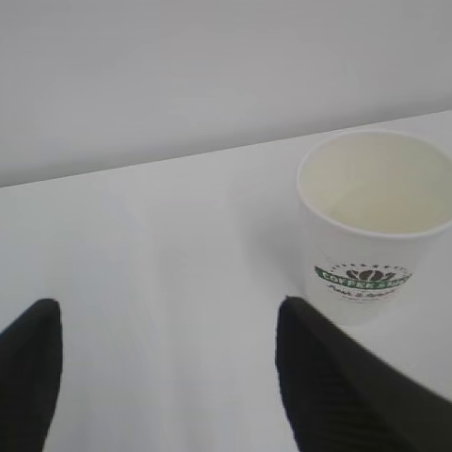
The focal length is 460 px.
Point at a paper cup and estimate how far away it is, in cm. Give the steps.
Location: (380, 190)
Opposite edges: (375, 131), (388, 300)
Apparent span = √((388 - 375)² + (300 - 131)²) = 169 px
True span ≈ 11.0 cm
Distance = focal length × true span / apparent span = 460 × 11.0 / 169 = 29.9 cm
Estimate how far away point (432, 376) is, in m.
0.306
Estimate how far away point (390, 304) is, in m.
0.345
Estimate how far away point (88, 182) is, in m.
0.482
